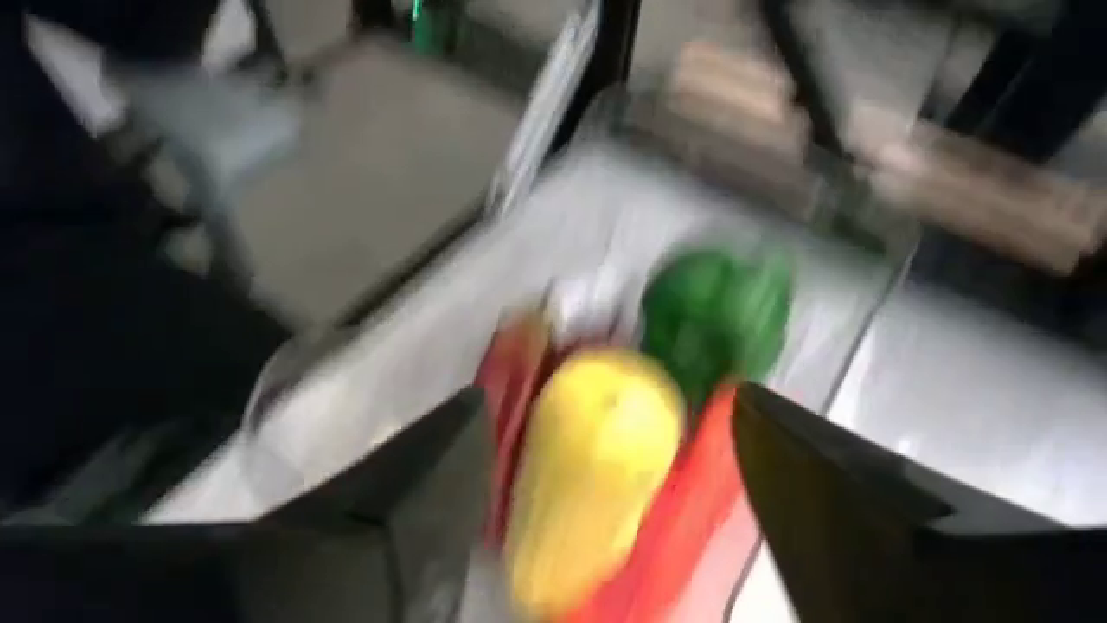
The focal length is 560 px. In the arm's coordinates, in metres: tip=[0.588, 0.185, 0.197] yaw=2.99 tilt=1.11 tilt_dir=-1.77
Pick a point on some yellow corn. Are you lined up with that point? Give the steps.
Yellow corn: pixel (588, 459)
Going straight down, the gripper lands at: (561, 595)
Gap right in the image ≈ 0.007 m
Gap up in the image ≈ 0.033 m
Image right, in the arm's axes = (cos(yaw), sin(yaw)) = (cos(2.99), sin(2.99)) = (-0.989, 0.151)
Image up, in the arm's axes = (-sin(yaw), cos(yaw)) = (-0.151, -0.989)
Move = gap right × image right + gap up × image up = 0.007 × (-0.989, 0.151) + 0.033 × (-0.151, -0.989) = (-0.012, -0.032) m
Goal = tip + move = (0.588, 0.185) + (-0.012, -0.032) = (0.576, 0.153) m
Length of the move = √((-0.012)² + (-0.032)²) = 0.034 m
Lined up (within 0.02 m)? 0.034 ≥ 0.02, so no
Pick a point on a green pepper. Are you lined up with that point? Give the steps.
Green pepper: pixel (720, 312)
Going straight down, the gripper lands at: (561, 595)
Gap right in the image ≈ 0.072 m
Gap up in the image ≈ 0.114 m
Image right, in the arm's axes = (cos(yaw), sin(yaw)) = (cos(2.99), sin(2.99)) = (-0.989, 0.151)
Image up, in the arm's axes = (-sin(yaw), cos(yaw)) = (-0.151, -0.989)
Move = gap right × image right + gap up × image up = 0.072 × (-0.989, 0.151) + 0.114 × (-0.151, -0.989) = (-0.088, -0.102) m
Goal = tip + move = (0.588, 0.185) + (-0.088, -0.102) = (0.500, 0.083) m
Length of the move = √((-0.088)² + (-0.102)²) = 0.135 m
Lined up (within 0.02 m)? 0.135 ≥ 0.02, so no
